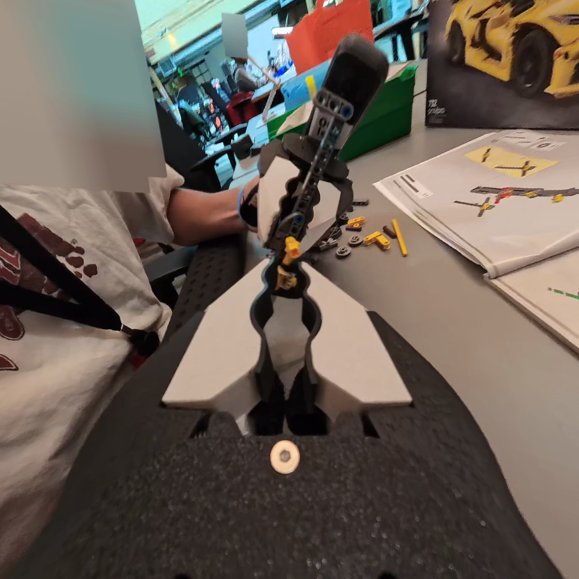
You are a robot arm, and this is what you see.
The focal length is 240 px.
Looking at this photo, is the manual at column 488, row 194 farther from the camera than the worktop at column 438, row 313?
yes
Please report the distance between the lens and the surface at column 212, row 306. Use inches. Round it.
4 in
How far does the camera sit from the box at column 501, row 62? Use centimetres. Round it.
33 cm
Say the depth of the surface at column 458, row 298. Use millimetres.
210 mm
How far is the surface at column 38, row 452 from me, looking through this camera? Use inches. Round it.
7 in
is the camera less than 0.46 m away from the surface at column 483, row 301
yes
